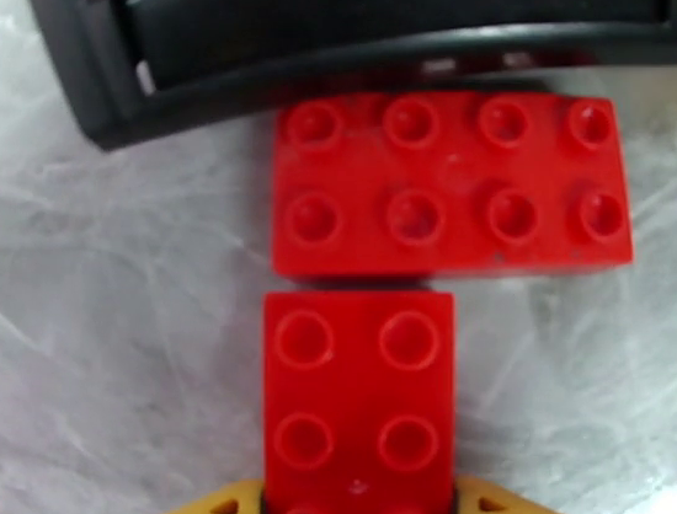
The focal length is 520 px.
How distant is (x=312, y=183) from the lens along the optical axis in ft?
0.28

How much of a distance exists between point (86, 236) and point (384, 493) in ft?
0.28

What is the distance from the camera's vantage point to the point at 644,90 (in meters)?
0.10

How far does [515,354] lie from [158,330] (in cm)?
7.4

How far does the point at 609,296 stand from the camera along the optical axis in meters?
0.10

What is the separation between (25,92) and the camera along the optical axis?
0.12 meters

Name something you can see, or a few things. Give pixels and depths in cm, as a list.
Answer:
- red brick [358,402]: 7.7 cm

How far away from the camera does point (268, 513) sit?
0.08m

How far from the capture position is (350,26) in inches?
2.90

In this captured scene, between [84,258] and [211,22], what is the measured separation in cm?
6.5

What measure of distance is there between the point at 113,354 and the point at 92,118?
2.10 inches

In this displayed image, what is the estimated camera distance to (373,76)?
0.08 metres

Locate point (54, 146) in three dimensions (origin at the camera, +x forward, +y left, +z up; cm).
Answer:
(11.5, 7.3, 2.7)

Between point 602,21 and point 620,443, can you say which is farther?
point 620,443

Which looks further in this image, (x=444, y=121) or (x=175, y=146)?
(x=175, y=146)

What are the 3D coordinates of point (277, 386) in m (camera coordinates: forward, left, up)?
(0.079, 0.010, -0.020)

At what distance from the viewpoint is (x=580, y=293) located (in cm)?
9.8
